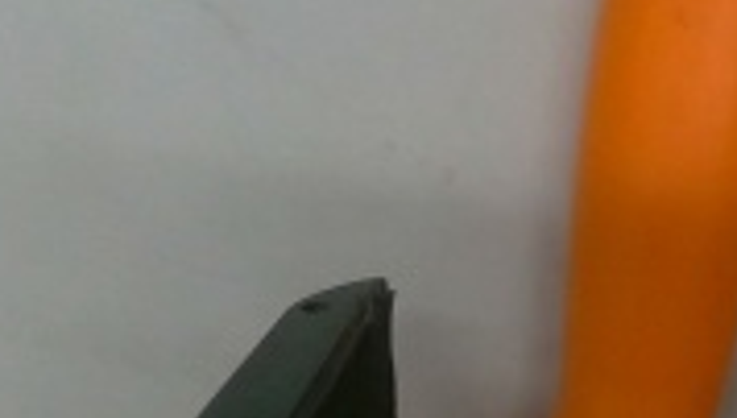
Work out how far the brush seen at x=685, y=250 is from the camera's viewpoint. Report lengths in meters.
around 0.098 meters
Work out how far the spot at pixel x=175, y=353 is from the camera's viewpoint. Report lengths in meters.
around 0.131 meters
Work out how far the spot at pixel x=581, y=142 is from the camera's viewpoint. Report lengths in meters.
around 0.107 meters
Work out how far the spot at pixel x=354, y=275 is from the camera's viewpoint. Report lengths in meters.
around 0.124 meters
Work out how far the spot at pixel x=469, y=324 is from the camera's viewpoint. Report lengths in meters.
around 0.119 meters
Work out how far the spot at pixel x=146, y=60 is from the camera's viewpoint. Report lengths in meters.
around 0.132 meters
